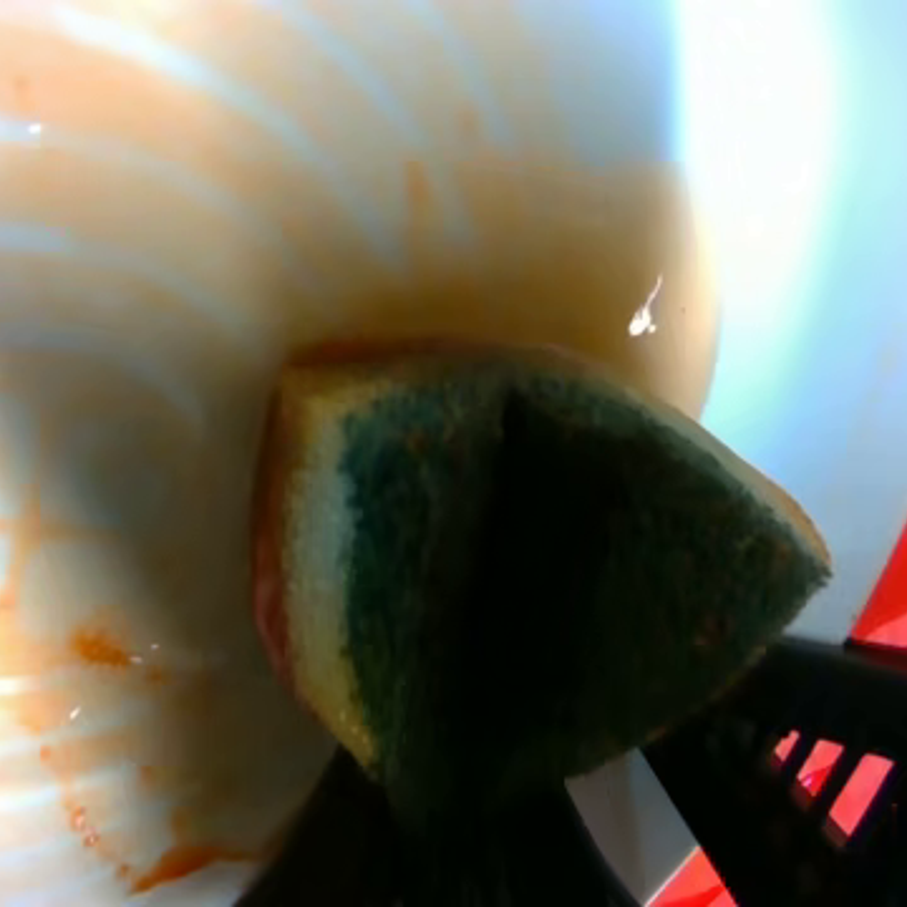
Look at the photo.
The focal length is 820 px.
In the left-right direction, the sponge at 517,580 is displaced from the claw by 7 millimeters to the right.
In the gripper's camera frame, the direction toward the sponge at 517,580 is up.
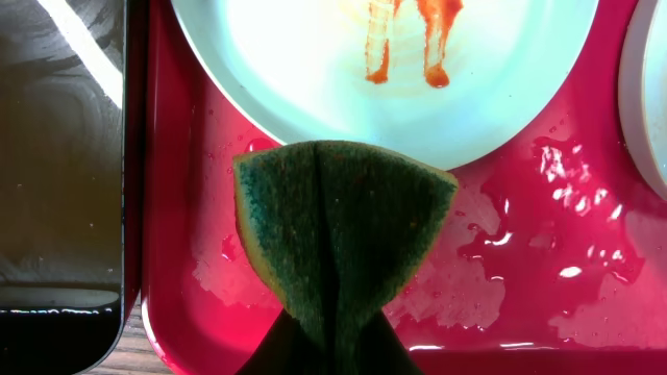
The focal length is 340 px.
In the left-right direction, the green sponge at 339,229 is displaced from the claw by 2 millimeters to the right.
In the gripper's camera frame, the direction toward the green sponge at 339,229 is up.
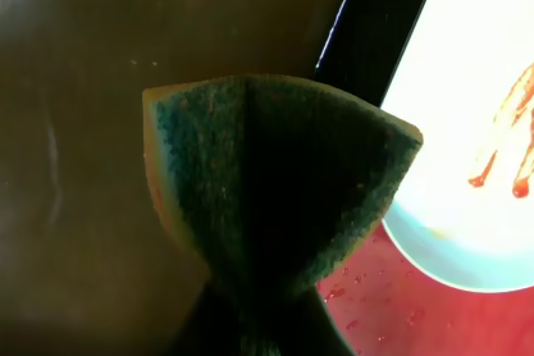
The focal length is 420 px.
In the left-right direction, the folded sponge at 274,181 is displaced from the claw by 3 millimeters to the right.
In the gripper's camera frame, the direction toward the folded sponge at 274,181 is up.
